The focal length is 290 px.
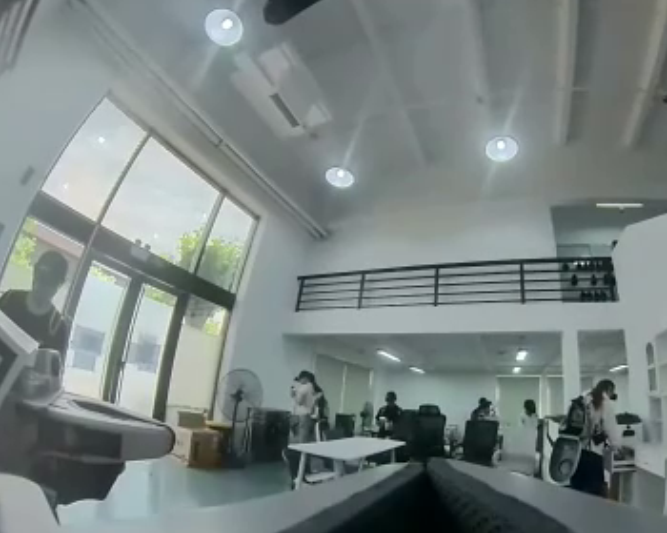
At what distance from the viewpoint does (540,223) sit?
4299 millimetres

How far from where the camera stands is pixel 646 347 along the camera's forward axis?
1.705m

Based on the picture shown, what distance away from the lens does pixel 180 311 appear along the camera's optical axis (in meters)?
4.687

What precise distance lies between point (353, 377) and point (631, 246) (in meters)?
7.269

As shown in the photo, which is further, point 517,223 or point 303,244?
point 303,244

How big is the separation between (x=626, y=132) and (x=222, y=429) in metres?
8.820

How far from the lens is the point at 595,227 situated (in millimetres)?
4748

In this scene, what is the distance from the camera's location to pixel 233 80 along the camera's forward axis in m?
4.320

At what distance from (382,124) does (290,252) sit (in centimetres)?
317.4

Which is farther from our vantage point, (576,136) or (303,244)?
(303,244)

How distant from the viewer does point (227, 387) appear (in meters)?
4.398

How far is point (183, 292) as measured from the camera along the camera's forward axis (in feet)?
15.696

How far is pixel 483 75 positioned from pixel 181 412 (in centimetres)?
686.1

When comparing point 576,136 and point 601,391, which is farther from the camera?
point 576,136

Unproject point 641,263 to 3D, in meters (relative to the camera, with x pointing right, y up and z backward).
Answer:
(3.660, 0.214, -2.224)

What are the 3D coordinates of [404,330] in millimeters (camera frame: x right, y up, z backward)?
(1173, -1071, -4672)

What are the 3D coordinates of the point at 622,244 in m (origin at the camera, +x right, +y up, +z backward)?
(3.990, 0.511, -2.775)

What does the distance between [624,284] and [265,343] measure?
6278mm

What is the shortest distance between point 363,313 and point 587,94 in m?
5.803

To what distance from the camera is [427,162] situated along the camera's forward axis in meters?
5.948

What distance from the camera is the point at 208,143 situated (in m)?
5.169
